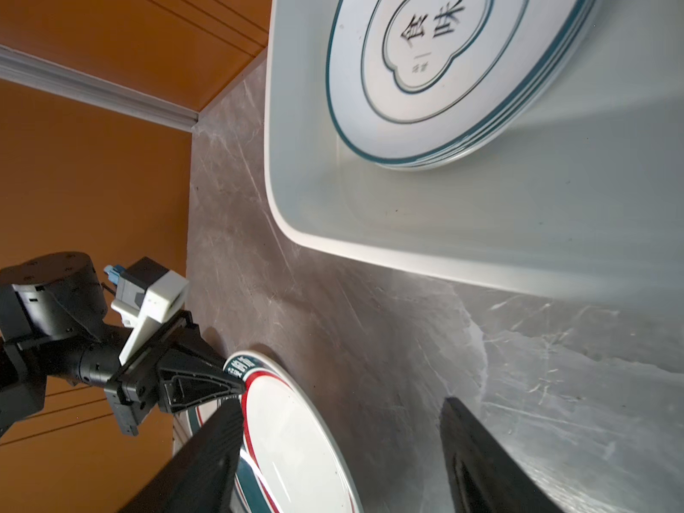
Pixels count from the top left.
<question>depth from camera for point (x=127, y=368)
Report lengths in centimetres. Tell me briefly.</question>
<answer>Roughly 26 centimeters from the viewpoint.</answer>
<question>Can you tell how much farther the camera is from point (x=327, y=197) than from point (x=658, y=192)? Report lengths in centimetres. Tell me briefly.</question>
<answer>Approximately 14 centimeters.</answer>
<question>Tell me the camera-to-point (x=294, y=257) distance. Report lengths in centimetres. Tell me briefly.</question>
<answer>It's 38 centimeters away.</answer>
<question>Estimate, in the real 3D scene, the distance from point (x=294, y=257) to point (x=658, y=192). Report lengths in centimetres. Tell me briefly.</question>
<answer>~33 centimeters</answer>
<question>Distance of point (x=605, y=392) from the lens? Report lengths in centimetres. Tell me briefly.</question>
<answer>16 centimeters.</answer>
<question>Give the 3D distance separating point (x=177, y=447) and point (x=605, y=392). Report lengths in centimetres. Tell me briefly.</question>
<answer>I get 91 centimeters.</answer>
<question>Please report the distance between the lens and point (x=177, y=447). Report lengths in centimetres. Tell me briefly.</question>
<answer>75 centimeters or so.</answer>
